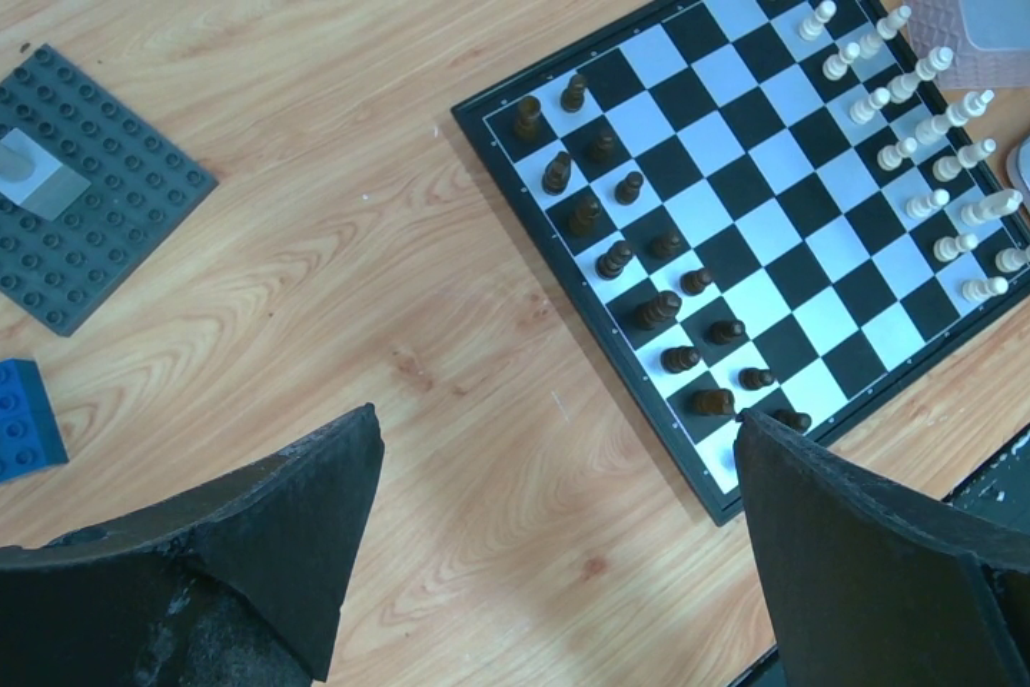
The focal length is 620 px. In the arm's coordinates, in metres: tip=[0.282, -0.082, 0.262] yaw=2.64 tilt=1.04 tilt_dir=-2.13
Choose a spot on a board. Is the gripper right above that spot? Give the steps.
Board: pixel (718, 103)
Going straight down, the gripper lands at: (515, 433)
Gap right in the image ≈ 0.132 m
Gap up in the image ≈ 0.224 m
Image right, in the arm's axes = (cos(yaw), sin(yaw)) = (cos(2.64), sin(2.64)) = (-0.877, 0.481)
Image up, in the arm's axes = (-sin(yaw), cos(yaw)) = (-0.481, -0.877)
Move = gap right × image right + gap up × image up = 0.132 × (-0.877, 0.481) + 0.224 × (-0.481, -0.877) = (-0.224, -0.133) m
New position = tip + move = (0.282, -0.082) + (-0.224, -0.133) = (0.058, -0.215) m
Distance to move = √((-0.224)² + (-0.133)²) = 0.261 m
Lined up (within 0.02 m)? 0.261 ≥ 0.02, so no
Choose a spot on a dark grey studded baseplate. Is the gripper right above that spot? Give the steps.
Dark grey studded baseplate: pixel (57, 264)
Going straight down, the gripper lands at: (515, 433)
Gap right in the image ≈ -0.273 m
Gap up in the image ≈ 0.093 m
Image right, in the arm's axes = (cos(yaw), sin(yaw)) = (cos(2.64), sin(2.64)) = (-0.877, 0.481)
Image up, in the arm's axes = (-sin(yaw), cos(yaw)) = (-0.481, -0.877)
Move = gap right × image right + gap up × image up = -0.273 × (-0.877, 0.481) + 0.093 × (-0.481, -0.877) = (0.195, -0.213) m
New position = tip + move = (0.282, -0.082) + (0.195, -0.213) = (0.477, -0.295) m
Distance to move = √(0.195² + (-0.213)²) = 0.289 m
Lined up (within 0.02 m)? 0.289 ≥ 0.02, so no
